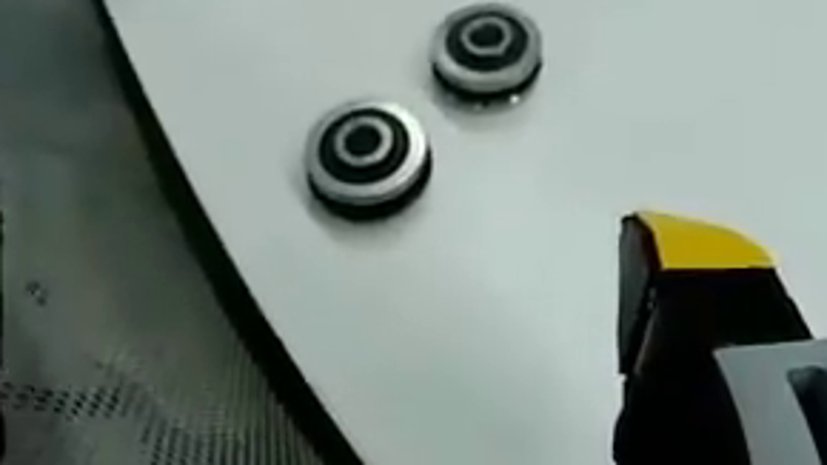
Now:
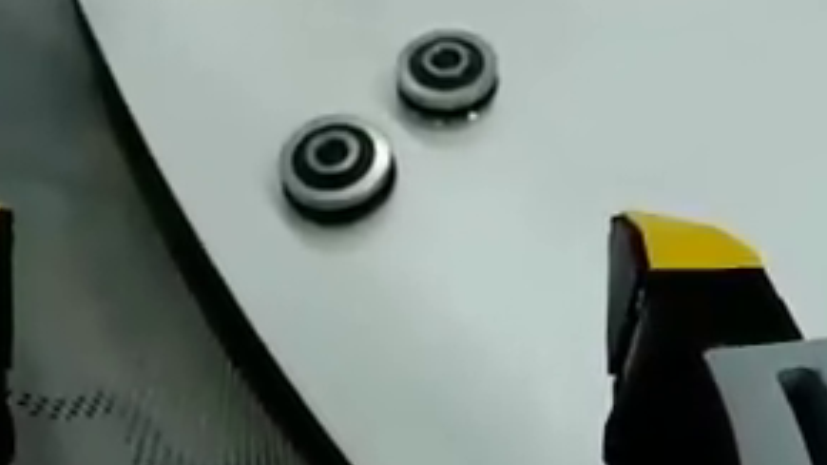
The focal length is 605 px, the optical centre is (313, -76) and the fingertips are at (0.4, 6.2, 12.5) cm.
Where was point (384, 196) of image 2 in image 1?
[419, 190]
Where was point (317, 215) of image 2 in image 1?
[347, 210]
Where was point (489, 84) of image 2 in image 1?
[532, 64]
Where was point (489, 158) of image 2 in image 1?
[531, 145]
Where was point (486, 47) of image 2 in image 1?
[529, 22]
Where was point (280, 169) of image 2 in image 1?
[306, 160]
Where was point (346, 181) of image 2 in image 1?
[378, 174]
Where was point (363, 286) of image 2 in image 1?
[395, 287]
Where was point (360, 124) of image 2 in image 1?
[393, 108]
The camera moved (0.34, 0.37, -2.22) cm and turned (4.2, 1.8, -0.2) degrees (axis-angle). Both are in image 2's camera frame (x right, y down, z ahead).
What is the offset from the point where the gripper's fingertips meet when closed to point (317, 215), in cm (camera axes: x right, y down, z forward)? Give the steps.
Match in image 1: (347, 210)
Lens distortion: noticeable, but triangulation still works here
With the camera's turn undone = (347, 210) rotated by (-4.2, -1.8, 0.2) degrees = (328, 266)
Parallax in y = 266 - 215 = 51 px
Pixels from centre = 266 - (-76) = 342 px
Depth = (focal length × move down - pixels from centre × move ahead) / parallax = (605 × 0.37 - 342 × (-2.22)) / 51 = (223.85 - (-759.24)) / 51 = 983.09 / 51 = 19.3 cm
Right of the camera ≈ 0.2 cm
Down from the camera ≈ 10.1 cm
Offset = (right, down, depth) - fingertips = (0.2, 10.1, 19.3) - (0.4, 6.2, 12.5) = (-0.2, 3.9, 6.8) cm
Between the fingers? no
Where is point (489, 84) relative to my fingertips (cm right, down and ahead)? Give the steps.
Match in image 1: (532, 64)
Lens distortion: noticeable, but triangulation still works here
With the camera's turn undone = (532, 64) rotated by (-4.2, -1.8, 0.2) degrees = (514, 111)
Parallax in y = 111 - 84 = 27 px
Pixels from centre = 111 - (-76) = 187 px
Depth = (focal length × move down - pixels from centre × move ahead) / parallax = (605 × 0.37 - 187 × (-2.22)) / 27 = (223.85 - (-415.14)) / 27 = 638.99 / 27 = 23.7 cm
Right of the camera ≈ 7.3 cm
Down from the camera ≈ 6.6 cm
Offset = (right, down, depth) - fingertips = (7.3, 6.6, 23.7) - (0.4, 6.2, 12.5) = (6.9, 0.4, 11.2) cm
Between the fingers? no
